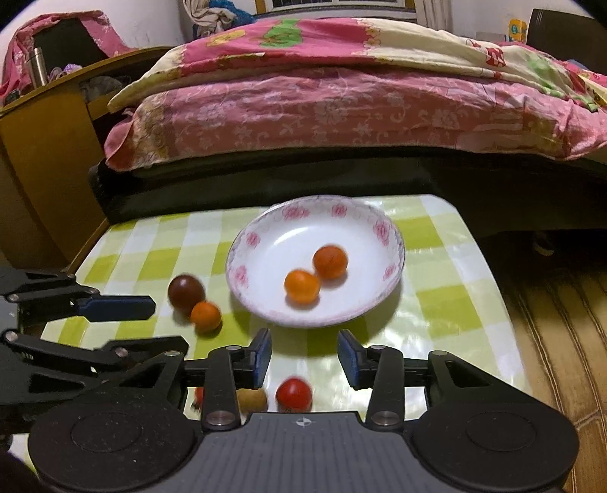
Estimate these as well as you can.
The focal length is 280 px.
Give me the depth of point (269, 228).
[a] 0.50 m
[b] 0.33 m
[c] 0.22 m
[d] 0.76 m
b
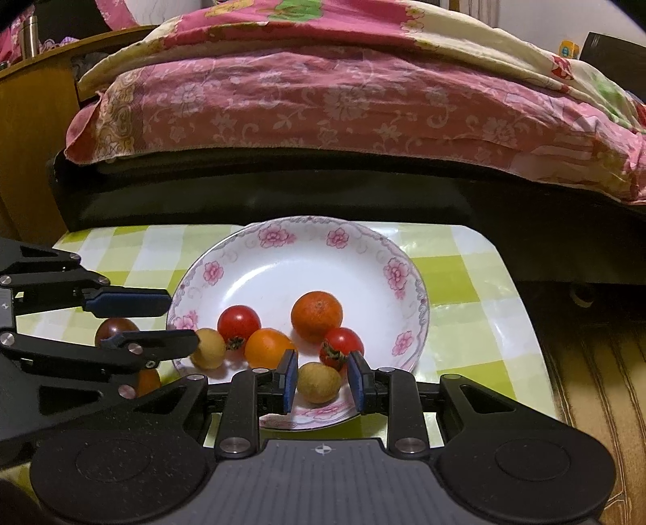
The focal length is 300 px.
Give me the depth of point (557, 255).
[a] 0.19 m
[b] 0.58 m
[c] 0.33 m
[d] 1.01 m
c
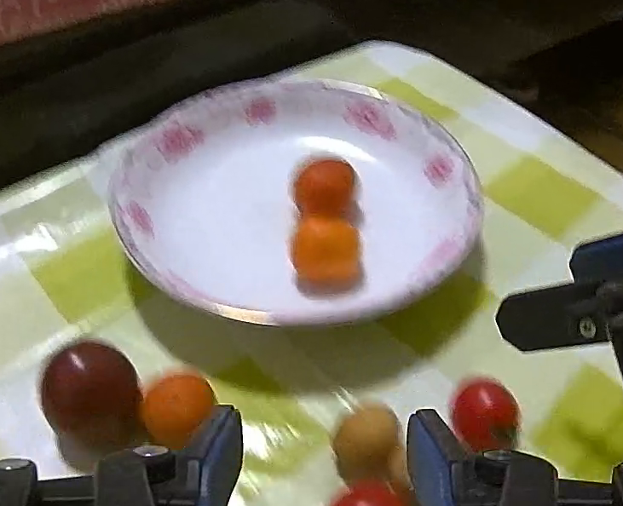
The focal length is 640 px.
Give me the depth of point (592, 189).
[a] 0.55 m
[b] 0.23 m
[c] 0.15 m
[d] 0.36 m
d
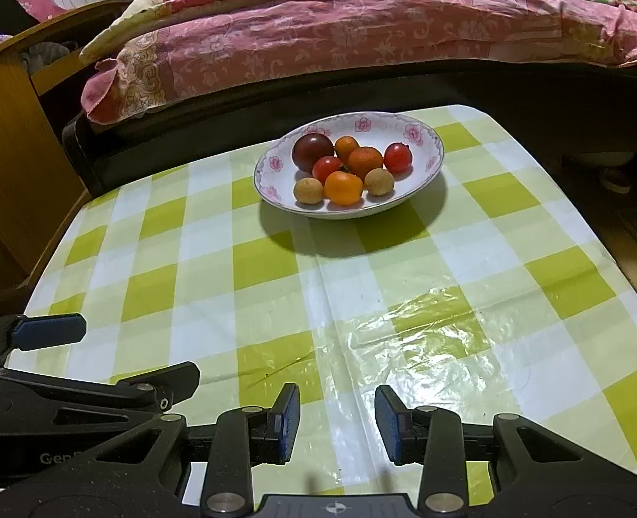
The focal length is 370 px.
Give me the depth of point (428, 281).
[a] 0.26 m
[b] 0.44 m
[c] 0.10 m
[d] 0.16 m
a
